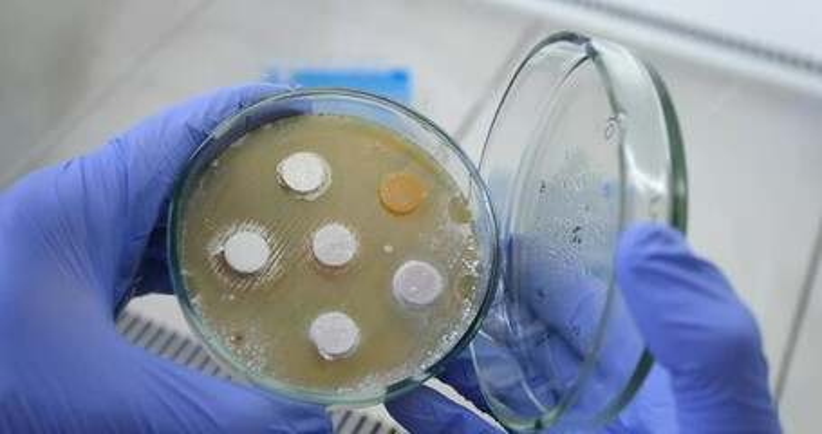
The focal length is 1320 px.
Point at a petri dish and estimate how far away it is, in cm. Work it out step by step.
Position in the image: (569, 228)
Endpoints: (548, 427), (598, 40)
Size in pixels = √((598 - 548)² + (427 - 40)²) = 390 px
True size ≈ 10.4 cm
Distance from the camera = focal length · true size / size in pixels = 1320 · 10.4 / 390 = 35.2 cm
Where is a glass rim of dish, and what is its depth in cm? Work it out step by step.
Position in the image: (242, 127)
Endpoints: (181, 174), (481, 315)
Size in pixels = √((481 - 181)² + (315 - 174)²) = 331 px
True size ≈ 8.9 cm
Distance from the camera = focal length · true size / size in pixels = 1320 · 8.9 / 331 = 35.5 cm
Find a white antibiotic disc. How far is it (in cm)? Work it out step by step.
Position in the image: (335, 335)
Endpoints: (311, 326), (356, 344)
Size in pixels = √((356 - 311)² + (344 - 326)²) = 48 px
True size ≈ 1.3 cm
Distance from the camera = focal length · true size / size in pixels = 1320 · 1.3 / 48 = 35.8 cm
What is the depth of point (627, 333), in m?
0.315
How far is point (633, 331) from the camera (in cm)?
31.5
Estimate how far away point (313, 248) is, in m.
0.369
